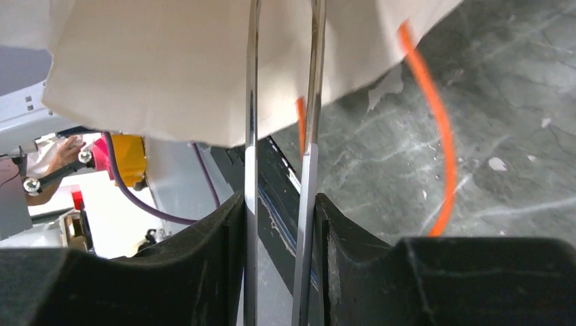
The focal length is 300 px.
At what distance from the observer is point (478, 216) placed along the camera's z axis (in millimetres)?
167

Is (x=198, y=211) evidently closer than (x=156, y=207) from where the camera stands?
Yes

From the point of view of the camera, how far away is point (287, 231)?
0.317 meters

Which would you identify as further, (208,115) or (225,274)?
(208,115)

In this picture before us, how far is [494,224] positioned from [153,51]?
0.222 m

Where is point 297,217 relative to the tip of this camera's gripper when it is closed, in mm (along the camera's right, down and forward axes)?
(10, 39, 153)

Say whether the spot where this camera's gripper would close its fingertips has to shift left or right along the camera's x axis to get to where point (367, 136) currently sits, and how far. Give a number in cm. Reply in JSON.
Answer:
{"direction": "right", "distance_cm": 6.1}

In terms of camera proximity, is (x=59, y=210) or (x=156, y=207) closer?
(x=156, y=207)

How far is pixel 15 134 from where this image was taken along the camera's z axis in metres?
0.359

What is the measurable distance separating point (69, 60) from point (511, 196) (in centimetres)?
25.6

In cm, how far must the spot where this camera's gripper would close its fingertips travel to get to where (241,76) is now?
8.8

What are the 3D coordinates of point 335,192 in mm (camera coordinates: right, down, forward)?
(36, 27, 256)

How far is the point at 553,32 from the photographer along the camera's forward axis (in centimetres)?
13.0

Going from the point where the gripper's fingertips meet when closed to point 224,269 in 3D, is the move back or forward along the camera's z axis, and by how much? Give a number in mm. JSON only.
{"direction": "back", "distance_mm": 54}

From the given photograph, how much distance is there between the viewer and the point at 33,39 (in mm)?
162

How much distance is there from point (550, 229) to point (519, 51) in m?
0.088

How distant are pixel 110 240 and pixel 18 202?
2145mm

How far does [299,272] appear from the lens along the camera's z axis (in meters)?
0.122

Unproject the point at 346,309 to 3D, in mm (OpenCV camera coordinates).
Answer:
(12, 32, 64)

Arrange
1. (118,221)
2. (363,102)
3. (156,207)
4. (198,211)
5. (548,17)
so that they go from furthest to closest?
(118,221)
(156,207)
(198,211)
(363,102)
(548,17)

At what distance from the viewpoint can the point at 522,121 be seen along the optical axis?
0.144 m

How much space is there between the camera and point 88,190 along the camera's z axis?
274.2 cm

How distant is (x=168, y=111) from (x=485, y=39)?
0.184 meters

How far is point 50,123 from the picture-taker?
349mm

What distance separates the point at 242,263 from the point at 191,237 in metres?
0.043

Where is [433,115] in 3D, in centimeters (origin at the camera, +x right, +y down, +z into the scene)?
(8.5, -2.8, 17.8)

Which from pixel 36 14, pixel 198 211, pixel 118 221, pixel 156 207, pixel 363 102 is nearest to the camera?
pixel 36 14
